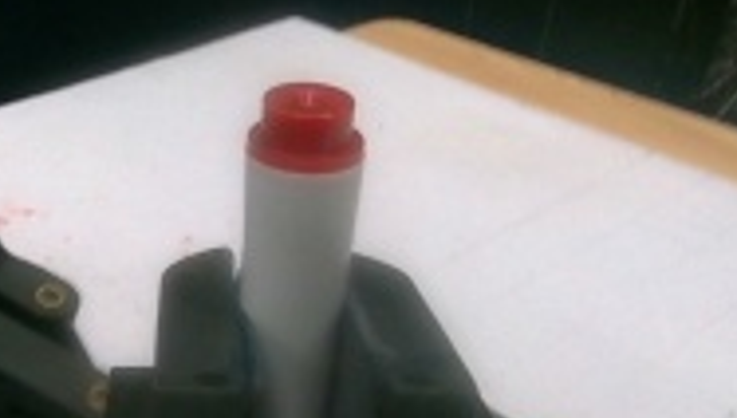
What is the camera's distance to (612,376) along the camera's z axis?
317mm

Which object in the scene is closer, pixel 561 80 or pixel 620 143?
pixel 620 143

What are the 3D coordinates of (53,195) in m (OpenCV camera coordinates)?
(-0.153, -0.008, 0.400)

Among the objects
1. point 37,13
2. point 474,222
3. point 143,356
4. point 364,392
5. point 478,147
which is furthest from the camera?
point 37,13

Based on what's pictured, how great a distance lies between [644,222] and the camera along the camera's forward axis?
0.412 meters

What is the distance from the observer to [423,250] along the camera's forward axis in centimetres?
38.1

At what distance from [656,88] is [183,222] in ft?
4.857

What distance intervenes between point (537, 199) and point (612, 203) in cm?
3.4

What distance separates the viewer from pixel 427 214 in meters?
0.408

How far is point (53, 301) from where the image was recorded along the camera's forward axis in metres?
0.146

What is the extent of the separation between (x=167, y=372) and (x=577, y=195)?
0.373 metres

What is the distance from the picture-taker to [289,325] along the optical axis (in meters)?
0.089

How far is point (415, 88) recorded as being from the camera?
534mm

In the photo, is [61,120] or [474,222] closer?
[474,222]

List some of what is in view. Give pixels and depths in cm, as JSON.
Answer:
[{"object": "red end cap", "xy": [309, 128], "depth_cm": 8.2}, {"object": "white marker", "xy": [301, 301], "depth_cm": 8.8}]

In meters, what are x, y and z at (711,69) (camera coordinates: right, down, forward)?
(0.652, -0.265, 1.858)

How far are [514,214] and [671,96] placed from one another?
4.866 feet

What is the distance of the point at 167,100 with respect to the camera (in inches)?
19.82
